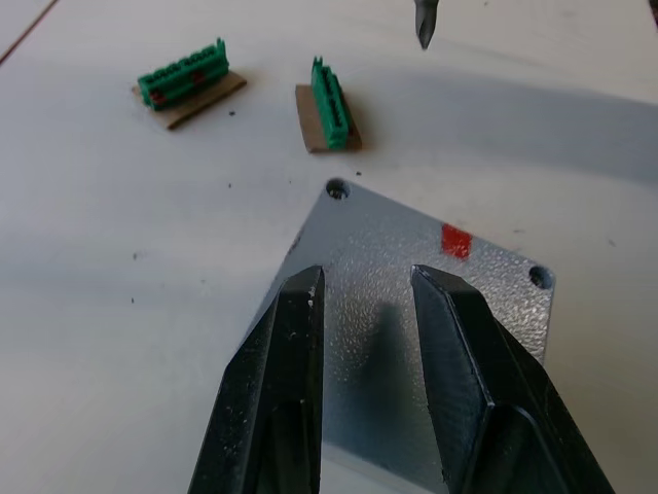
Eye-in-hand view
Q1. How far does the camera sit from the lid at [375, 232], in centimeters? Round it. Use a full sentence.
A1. From the lens, the lid at [375, 232] is about 12 centimeters away.

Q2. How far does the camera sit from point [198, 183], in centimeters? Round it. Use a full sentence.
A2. From the lens, point [198, 183] is about 17 centimeters away.

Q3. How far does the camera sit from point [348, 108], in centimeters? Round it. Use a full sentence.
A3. From the lens, point [348, 108] is about 20 centimeters away.

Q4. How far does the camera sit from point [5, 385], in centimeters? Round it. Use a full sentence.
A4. From the lens, point [5, 385] is about 12 centimeters away.

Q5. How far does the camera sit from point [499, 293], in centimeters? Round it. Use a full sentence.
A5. From the lens, point [499, 293] is about 11 centimeters away.

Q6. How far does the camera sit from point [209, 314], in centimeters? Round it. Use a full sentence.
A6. From the lens, point [209, 314] is about 15 centimeters away.

